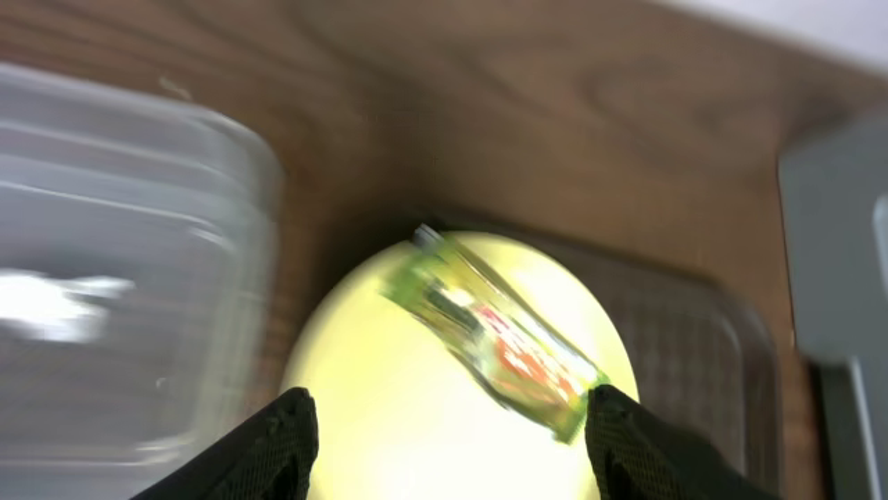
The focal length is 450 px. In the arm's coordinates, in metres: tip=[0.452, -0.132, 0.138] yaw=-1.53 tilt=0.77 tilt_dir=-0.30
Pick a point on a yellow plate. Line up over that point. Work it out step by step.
Yellow plate: at (423, 442)
Spot straight below the gripper: (359, 386)
Gap right in the image: about 0.034 m
Gap up in the image: about -0.027 m
Image right, in the arm's axes = (cos(yaw), sin(yaw)) = (cos(-1.53), sin(-1.53)) = (0.041, -0.999)
Image up, in the arm's axes = (-sin(yaw), cos(yaw)) = (0.999, 0.041)
Move = gap right * image right + gap up * image up = 0.034 * (0.041, -0.999) + (-0.027) * (0.999, 0.041) = (-0.026, -0.035) m
Goal = tip + move = (0.452, -0.132) + (-0.026, -0.035) = (0.426, -0.167) m
Distance to move = sqrt((-0.026)^2 + (-0.035)^2) = 0.044 m
Already lined up (within 0.02 m)? 0.044 >= 0.02, so no
